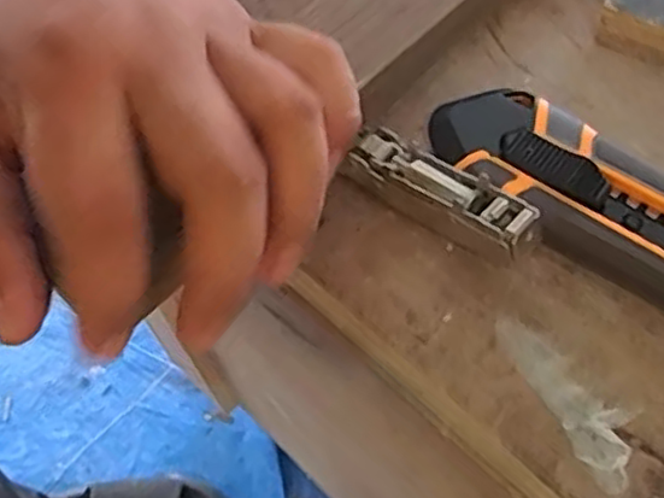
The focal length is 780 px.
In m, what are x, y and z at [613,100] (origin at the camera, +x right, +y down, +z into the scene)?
(0.106, -0.056, 0.280)

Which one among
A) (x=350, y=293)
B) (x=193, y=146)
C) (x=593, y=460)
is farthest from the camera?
(x=350, y=293)

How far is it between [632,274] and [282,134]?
11.5 cm

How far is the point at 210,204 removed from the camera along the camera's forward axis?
190 millimetres

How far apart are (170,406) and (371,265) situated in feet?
2.703

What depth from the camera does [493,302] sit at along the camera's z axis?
0.245 m

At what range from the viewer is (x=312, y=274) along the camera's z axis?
256 millimetres

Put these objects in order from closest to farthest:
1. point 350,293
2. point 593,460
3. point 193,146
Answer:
point 193,146 → point 593,460 → point 350,293

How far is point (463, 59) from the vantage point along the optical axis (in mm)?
295

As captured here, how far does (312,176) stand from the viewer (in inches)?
8.13

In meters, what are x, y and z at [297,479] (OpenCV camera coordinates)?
(-0.037, 0.272, 0.975)

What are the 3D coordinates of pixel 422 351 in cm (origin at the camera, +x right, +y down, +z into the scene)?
(2.8, 3.1, 24.0)

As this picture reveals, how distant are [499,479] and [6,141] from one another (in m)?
0.175

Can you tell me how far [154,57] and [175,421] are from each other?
2.878ft

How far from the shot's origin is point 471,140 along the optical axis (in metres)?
0.253

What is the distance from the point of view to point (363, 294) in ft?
0.825

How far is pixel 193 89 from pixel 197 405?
865 mm

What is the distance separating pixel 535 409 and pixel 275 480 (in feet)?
2.607

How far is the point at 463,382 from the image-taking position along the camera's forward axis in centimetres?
23.3

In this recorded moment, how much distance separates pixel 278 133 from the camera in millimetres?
199

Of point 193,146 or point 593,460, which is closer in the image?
point 193,146
